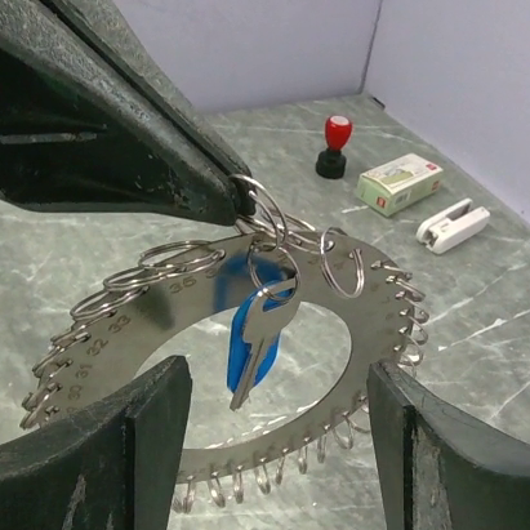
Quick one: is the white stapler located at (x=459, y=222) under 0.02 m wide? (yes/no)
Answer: no
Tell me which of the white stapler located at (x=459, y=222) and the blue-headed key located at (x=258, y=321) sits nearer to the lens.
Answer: the blue-headed key
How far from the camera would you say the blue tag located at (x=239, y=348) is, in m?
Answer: ~0.165 m
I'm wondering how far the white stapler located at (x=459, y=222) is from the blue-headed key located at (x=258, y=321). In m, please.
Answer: ~0.505 m
